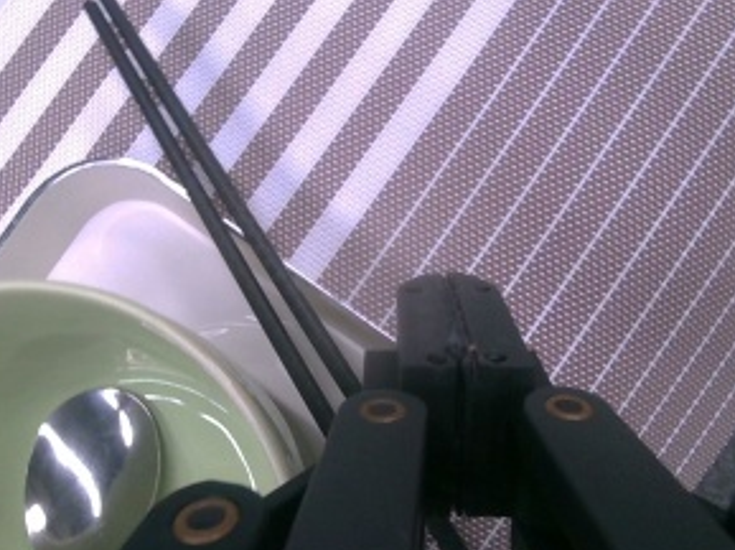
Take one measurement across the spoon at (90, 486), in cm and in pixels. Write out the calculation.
Physical size: about 3.3 cm
Edge pixels: (26, 486), (156, 486)
Apparent size = 156 - 26 = 130 px
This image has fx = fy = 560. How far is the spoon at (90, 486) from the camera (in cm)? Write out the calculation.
Depth = focal length * physical size / apparent size = 560 * 3.3 / 130 = 14.2 cm
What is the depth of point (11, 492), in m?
0.16
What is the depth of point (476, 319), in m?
0.09
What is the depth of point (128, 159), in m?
0.18
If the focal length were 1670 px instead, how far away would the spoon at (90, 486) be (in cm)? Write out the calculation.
Depth = focal length * physical size / apparent size = 1670 * 3.3 / 130 = 42.4 cm
